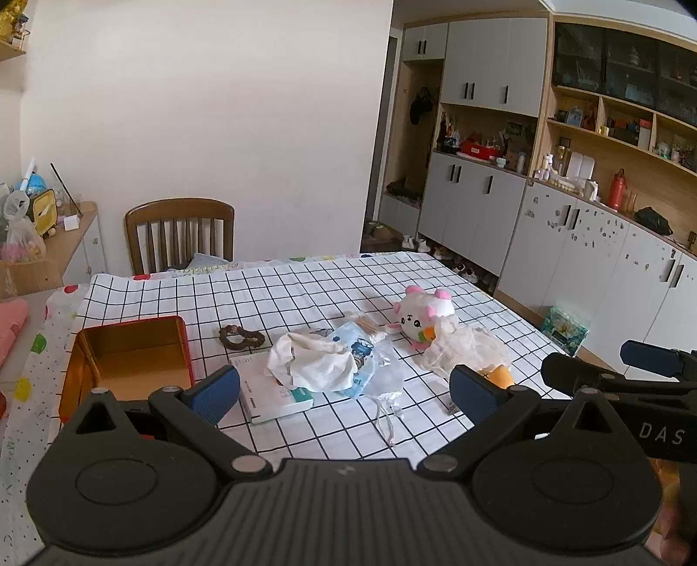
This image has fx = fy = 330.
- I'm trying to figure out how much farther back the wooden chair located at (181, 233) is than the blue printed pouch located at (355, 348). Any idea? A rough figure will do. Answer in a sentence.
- With the blue printed pouch located at (355, 348) set to zero depth, the wooden chair located at (181, 233) sits at 74 centimetres.
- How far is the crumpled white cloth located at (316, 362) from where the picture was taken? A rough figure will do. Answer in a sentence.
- Along the camera's viewing axis, the crumpled white cloth located at (316, 362) is 43 centimetres out.
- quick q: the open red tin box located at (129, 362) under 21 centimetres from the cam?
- No
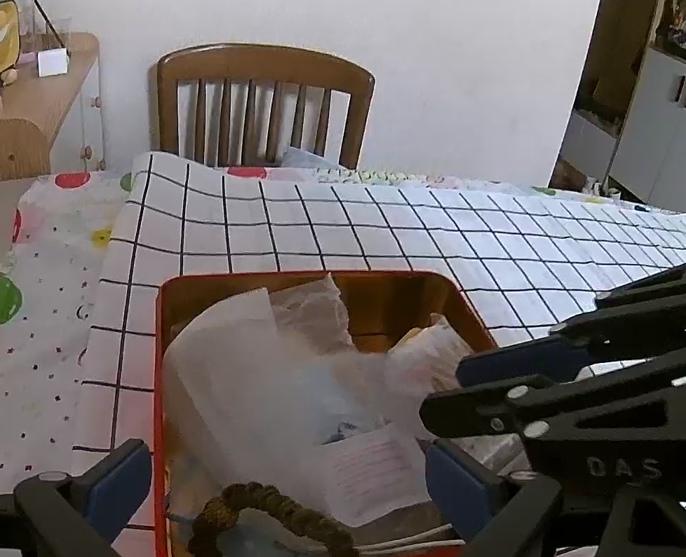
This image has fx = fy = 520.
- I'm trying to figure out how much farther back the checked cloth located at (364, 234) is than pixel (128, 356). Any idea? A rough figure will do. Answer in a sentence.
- With pixel (128, 356) set to zero depth, the checked cloth located at (364, 234) sits at 17 centimetres.
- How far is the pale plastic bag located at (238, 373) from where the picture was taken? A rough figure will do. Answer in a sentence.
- Along the camera's viewing axis, the pale plastic bag located at (238, 373) is 24 centimetres out.
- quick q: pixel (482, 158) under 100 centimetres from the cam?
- No
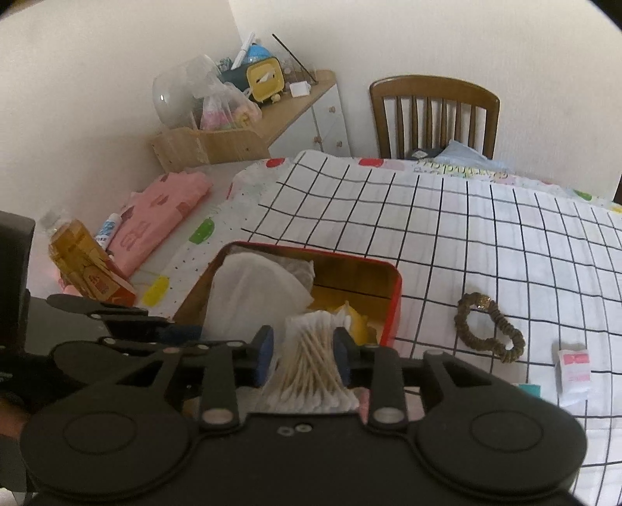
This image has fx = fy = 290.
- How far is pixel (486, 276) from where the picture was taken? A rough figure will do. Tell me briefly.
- Along the camera's viewing axis, pixel (486, 276) is 27 centimetres out.
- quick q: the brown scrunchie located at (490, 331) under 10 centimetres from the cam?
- No
